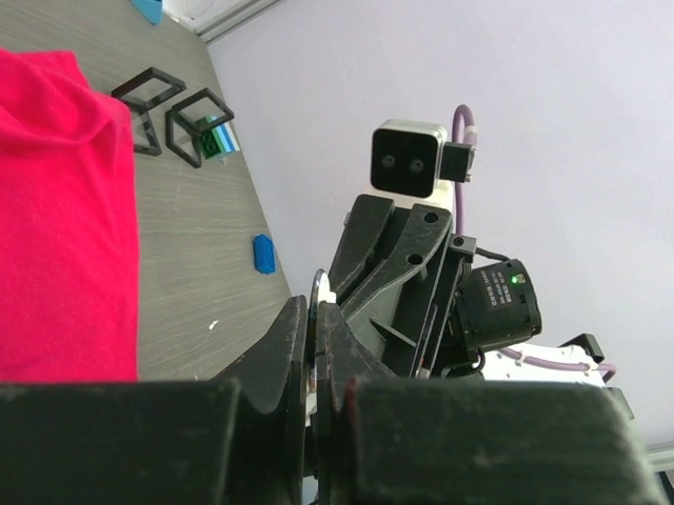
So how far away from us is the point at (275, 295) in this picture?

82.2 cm

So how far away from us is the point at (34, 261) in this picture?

38.8 cm

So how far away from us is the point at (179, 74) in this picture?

76.8 cm

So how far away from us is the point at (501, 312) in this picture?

30.9 cm

